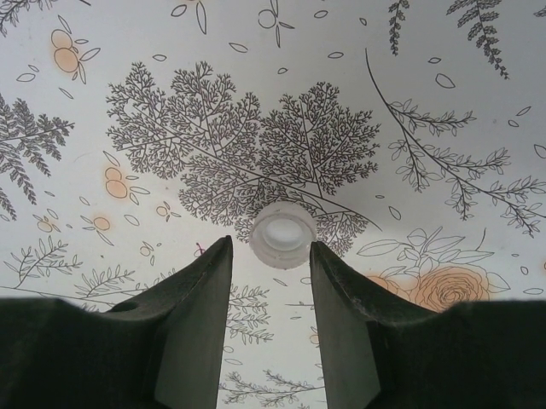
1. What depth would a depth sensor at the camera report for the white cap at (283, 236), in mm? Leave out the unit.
164
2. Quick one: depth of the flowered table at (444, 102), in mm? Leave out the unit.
133
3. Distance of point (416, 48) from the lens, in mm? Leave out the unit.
126
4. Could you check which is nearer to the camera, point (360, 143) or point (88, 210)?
point (360, 143)
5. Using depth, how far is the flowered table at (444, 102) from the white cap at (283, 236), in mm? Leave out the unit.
90
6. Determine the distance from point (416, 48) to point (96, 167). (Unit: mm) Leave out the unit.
150
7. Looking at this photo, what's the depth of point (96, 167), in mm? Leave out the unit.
162
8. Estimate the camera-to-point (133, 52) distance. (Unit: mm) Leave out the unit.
137
